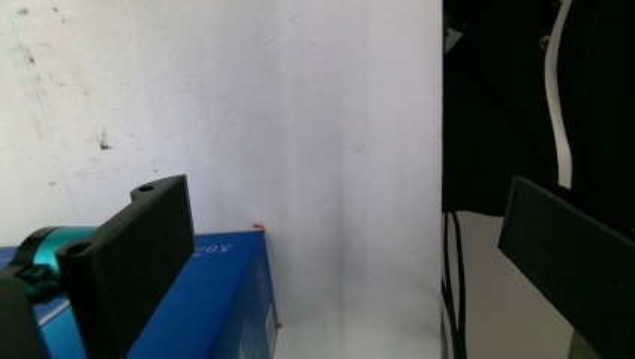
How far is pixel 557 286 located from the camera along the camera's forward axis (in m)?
0.079

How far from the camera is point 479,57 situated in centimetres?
32.7

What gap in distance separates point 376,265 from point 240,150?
0.146 metres

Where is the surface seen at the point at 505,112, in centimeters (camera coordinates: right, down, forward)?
(19.2, -6.8, 33.1)

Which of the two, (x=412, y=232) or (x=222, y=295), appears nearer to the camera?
(x=222, y=295)

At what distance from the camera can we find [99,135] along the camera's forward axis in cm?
24.9

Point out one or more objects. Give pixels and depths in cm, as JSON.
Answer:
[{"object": "blue box", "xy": [210, 298], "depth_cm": 18.2}]

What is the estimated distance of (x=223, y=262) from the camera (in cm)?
22.0

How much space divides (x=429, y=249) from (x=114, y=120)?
10.53 inches

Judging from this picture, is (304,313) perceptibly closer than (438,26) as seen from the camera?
No

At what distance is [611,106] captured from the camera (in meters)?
0.276

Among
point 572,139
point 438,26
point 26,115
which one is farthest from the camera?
point 572,139

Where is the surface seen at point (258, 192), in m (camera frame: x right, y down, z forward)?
(-0.047, 0.010, 0.258)

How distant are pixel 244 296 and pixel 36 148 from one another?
0.681 ft

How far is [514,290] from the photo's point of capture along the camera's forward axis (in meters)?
1.046

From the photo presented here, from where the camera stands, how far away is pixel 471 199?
0.364 m

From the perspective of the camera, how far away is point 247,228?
0.874 feet

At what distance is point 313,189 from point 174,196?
17.2 centimetres
